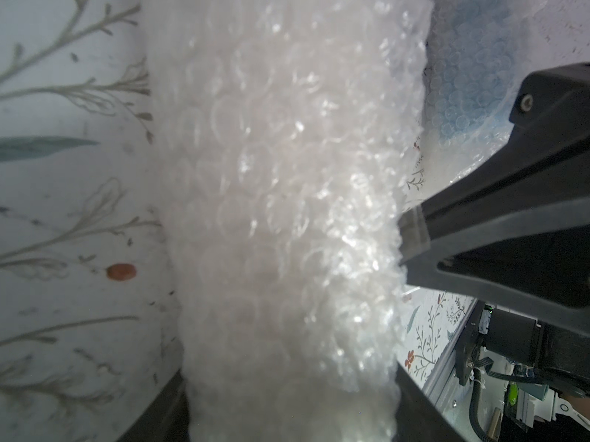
the surface at (x=45, y=160) distance from viewpoint (cm) = 6.5
est. distance the surface at (x=143, y=291) to the surface at (x=483, y=26) (cm) = 25.5
the surface at (x=477, y=55) depth estimate (cm) = 17.5
d(the surface at (x=119, y=107), the surface at (x=17, y=161)) (cm) = 2.7
the surface at (x=45, y=160) ↔ the surface at (x=477, y=55) distance (cm) = 24.5
the surface at (x=483, y=26)/the surface at (x=119, y=107) closer to camera = surface at (x=119, y=107)
